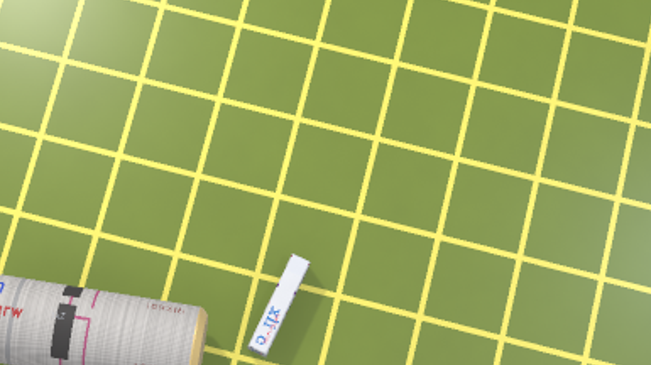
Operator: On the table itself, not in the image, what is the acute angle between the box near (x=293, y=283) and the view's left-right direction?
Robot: ~65 deg
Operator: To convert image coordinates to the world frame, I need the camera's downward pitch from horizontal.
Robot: ~78 deg
